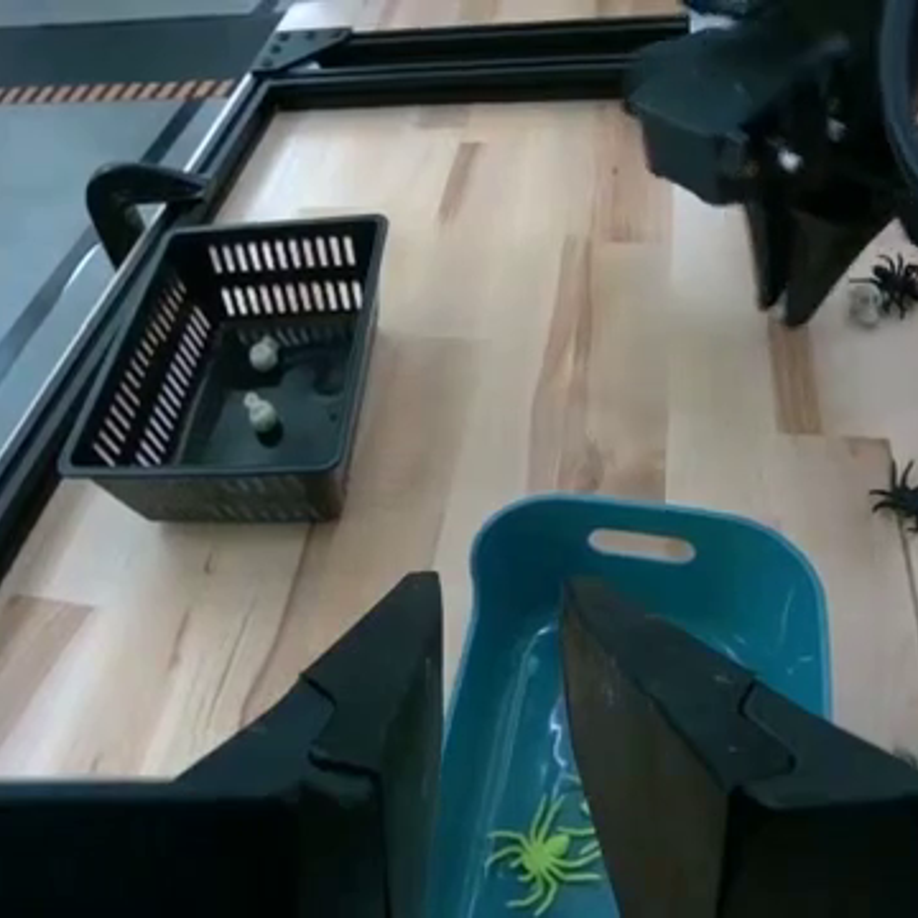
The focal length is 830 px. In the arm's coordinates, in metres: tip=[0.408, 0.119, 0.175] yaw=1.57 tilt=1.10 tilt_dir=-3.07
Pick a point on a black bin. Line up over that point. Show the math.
Black bin: at (154, 383)
Going straight down, the gripper lands: below the image
Offset right in the image ≈ -0.156 m
Offset up in the image ≈ 0.222 m
Image right, in the arm's axes = (cos(yaw), sin(yaw)) = (cos(1.57), sin(1.57)) = (0.001, 1.000)
Image up, in the arm's axes = (-sin(yaw), cos(yaw)) = (-1.000, 0.001)
Move = offset right × image right + offset up × image up = -0.156 × (0.001, 1.000) + 0.222 × (-1.000, 0.001) = (-0.222, -0.156) m
Goal = tip + move = (0.408, 0.119) + (-0.222, -0.156) = (0.186, -0.037) m
Length of the move = √((-0.222)² + (-0.156)²) = 0.271 m
Lined up before moving (within 0.02 m)? 0.271 ≥ 0.02, so no
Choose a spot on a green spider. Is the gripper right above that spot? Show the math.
Green spider: at (546, 842)
Going straight down, the gripper lands: below the image
Offset right in the image ≈ 0.000 m
Offset up in the image ≈ 0.025 m
Image right, in the arm's axes = (cos(yaw), sin(yaw)) = (cos(1.57), sin(1.57)) = (0.001, 1.000)
Image up, in the arm's axes = (-sin(yaw), cos(yaw)) = (-1.000, 0.001)
Move = offset right × image right + offset up × image up = 0.000 × (0.001, 1.000) + 0.025 × (-1.000, 0.001) = (-0.025, 0.000) m
Goal = tip + move = (0.408, 0.119) + (-0.025, 0.000) = (0.383, 0.119) m
Length of the move = √((-0.025)² + 0.000²) = 0.025 m
Lined up (within 0.02 m)? 0.025 ≥ 0.02, so no
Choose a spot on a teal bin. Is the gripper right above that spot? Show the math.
Teal bin: at (728, 546)
Going straight down, the gripper lands: below the image
Offset right in the image ≈ 0.065 m
Offset up in the image ≈ 0.094 m
Image right, in the arm's axes = (cos(yaw), sin(yaw)) = (cos(1.57), sin(1.57)) = (0.001, 1.000)
Image up, in the arm's axes = (-sin(yaw), cos(yaw)) = (-1.000, 0.001)
Move = offset right × image right + offset up × image up = 0.065 × (0.001, 1.000) + 0.094 × (-1.000, 0.001) = (-0.094, 0.065) m
Goal = tip + move = (0.408, 0.119) + (-0.094, 0.065) = (0.314, 0.184) m
Length of the move = √((-0.094)² + 0.065²) = 0.114 m
Lined up (within 0.02 m)? 0.114 ≥ 0.02, so no
